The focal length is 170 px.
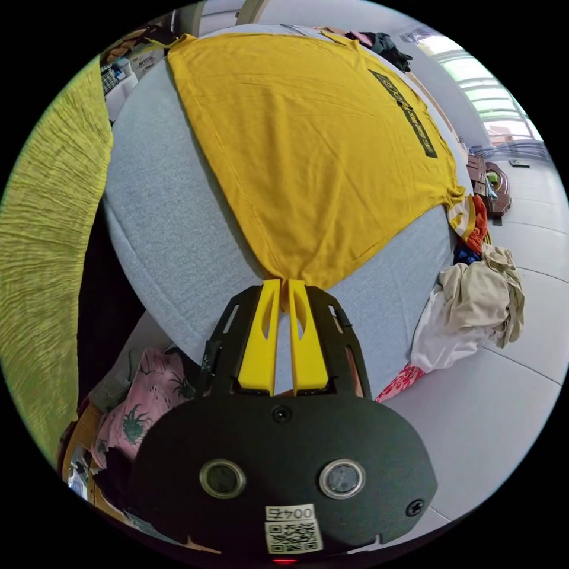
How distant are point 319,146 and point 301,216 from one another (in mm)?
116

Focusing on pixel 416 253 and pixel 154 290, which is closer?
pixel 154 290

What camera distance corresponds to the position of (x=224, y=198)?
0.163 meters

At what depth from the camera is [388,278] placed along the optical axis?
26.6 centimetres

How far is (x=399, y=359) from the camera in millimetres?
339

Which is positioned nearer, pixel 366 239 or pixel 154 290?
pixel 154 290

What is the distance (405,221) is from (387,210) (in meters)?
0.052

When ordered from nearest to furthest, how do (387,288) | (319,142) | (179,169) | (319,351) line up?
(319,351) → (179,169) → (319,142) → (387,288)

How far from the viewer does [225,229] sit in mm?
171

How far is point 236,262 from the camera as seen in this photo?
7.14 inches

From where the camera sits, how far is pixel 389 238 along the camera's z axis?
24.1cm

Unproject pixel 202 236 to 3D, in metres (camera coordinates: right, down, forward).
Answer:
(-0.092, -0.059, 0.164)

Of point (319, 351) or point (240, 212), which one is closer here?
point (319, 351)

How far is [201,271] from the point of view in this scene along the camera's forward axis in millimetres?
171

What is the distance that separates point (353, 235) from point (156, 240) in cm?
25.4

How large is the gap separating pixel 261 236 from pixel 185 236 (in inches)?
3.40

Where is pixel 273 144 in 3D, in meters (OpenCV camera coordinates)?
(-0.015, -0.182, 0.161)

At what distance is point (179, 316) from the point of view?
0.171m

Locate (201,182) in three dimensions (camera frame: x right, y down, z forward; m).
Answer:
(-0.096, -0.122, 0.150)

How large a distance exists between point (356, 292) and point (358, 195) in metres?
0.149

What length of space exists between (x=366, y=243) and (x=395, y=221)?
89 millimetres

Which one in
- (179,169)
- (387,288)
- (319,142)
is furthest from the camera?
(387,288)

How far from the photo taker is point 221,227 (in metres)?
0.169
